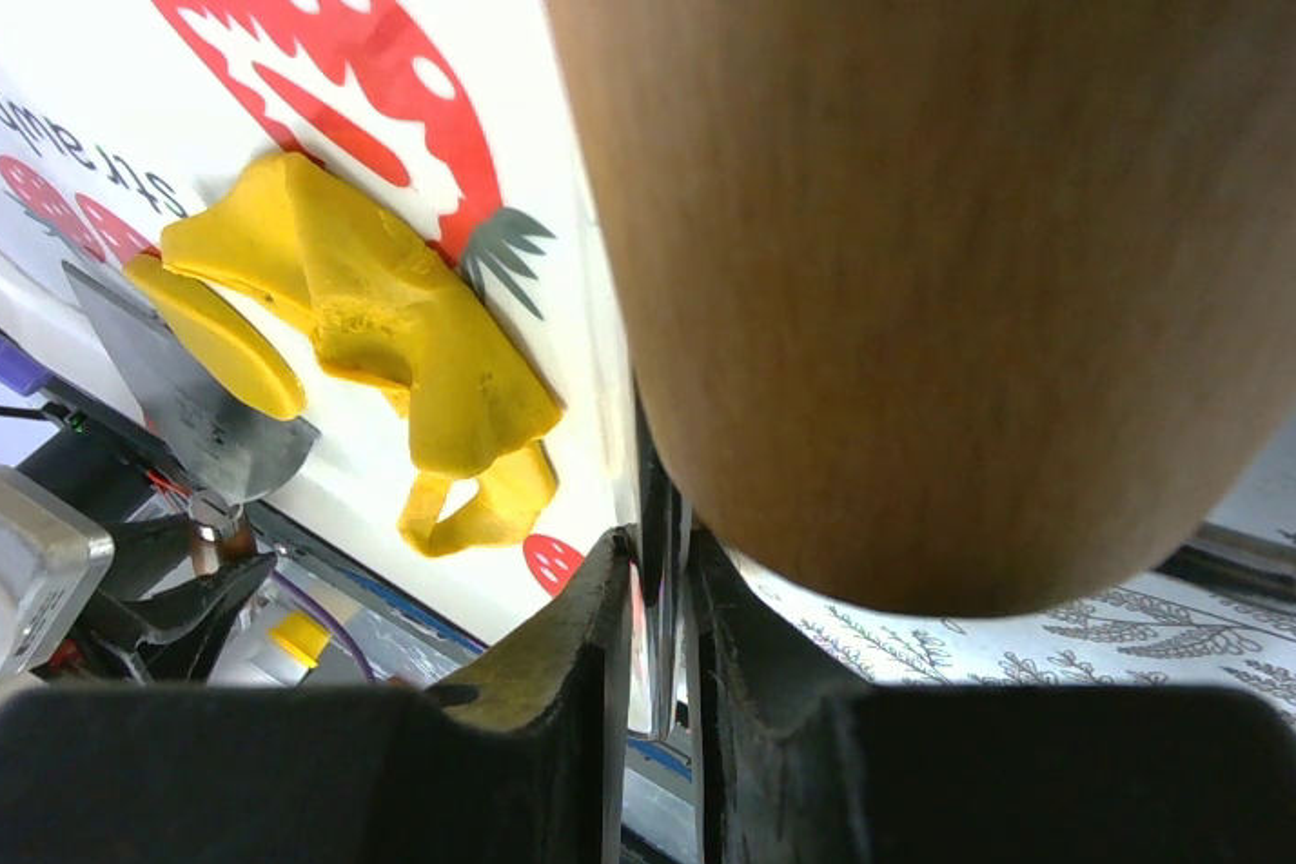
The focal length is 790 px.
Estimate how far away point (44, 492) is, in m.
0.198
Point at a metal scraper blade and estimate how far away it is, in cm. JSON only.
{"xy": [236, 449], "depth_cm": 23.4}
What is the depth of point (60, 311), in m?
0.285
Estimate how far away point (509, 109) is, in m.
0.085
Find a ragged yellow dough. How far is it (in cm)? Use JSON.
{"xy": [236, 354], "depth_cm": 18.0}
